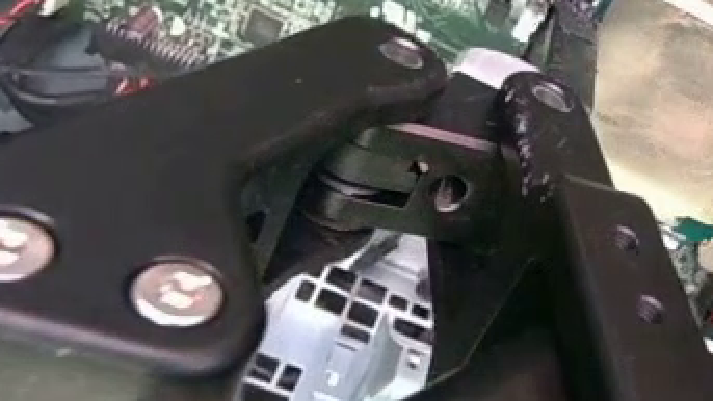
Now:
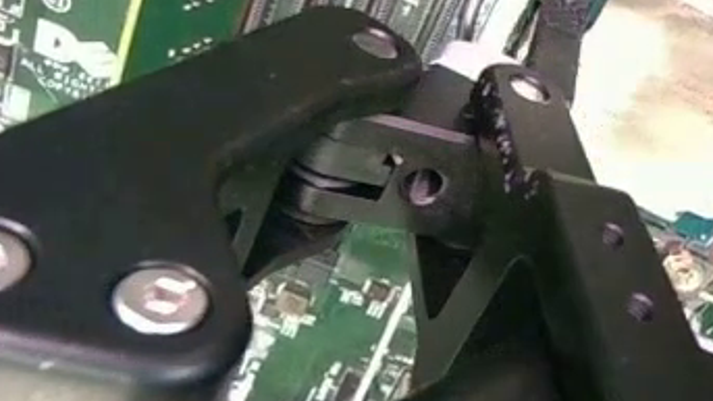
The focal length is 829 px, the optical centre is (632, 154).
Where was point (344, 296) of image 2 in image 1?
hidden
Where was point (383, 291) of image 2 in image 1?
hidden
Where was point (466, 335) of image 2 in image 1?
on the gripper
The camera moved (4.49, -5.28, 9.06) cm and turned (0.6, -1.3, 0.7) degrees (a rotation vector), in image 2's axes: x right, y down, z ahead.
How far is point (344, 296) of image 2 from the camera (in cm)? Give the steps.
Same point in image 1: hidden, so can't triangulate
Depth ≈ 19.2 cm
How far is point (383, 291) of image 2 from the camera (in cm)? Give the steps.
Same point in image 1: hidden, so can't triangulate
Depth ≈ 19.0 cm
